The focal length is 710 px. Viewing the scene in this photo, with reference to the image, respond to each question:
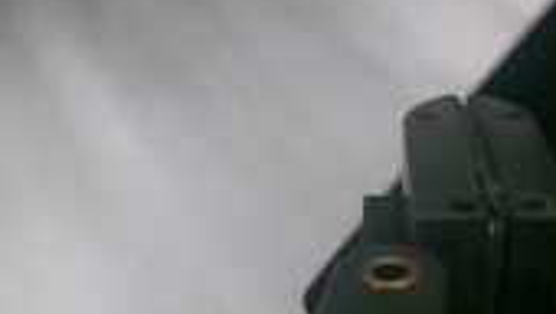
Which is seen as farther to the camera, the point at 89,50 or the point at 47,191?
the point at 89,50

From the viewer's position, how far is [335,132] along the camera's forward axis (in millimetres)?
207

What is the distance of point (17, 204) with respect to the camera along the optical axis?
0.204m

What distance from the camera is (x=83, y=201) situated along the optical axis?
0.661 ft

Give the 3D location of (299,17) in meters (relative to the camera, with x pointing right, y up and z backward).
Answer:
(0.008, 0.047, -0.241)

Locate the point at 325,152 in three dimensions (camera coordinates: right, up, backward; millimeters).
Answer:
(14, 2, -203)

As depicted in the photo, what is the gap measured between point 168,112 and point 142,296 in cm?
6.0

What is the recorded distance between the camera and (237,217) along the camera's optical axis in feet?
0.633

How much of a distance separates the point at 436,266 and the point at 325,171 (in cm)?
13.0

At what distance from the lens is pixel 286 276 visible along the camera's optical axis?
0.590ft

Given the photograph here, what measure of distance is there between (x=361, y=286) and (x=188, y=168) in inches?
5.53

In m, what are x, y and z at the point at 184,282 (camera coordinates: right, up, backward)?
(-0.022, -0.030, -0.182)

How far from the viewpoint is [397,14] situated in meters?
0.237

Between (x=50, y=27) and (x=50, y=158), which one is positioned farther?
(x=50, y=27)

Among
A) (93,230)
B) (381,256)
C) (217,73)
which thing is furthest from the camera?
(217,73)

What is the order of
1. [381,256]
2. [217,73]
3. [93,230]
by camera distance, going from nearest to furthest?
[381,256] < [93,230] < [217,73]

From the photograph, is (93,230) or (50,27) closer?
(93,230)

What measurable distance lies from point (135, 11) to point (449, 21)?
10.6 cm

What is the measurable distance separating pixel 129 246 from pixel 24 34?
9.5cm

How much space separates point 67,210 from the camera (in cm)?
20.0

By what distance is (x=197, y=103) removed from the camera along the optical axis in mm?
220

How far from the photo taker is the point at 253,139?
20.9 centimetres

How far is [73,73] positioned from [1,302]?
77mm
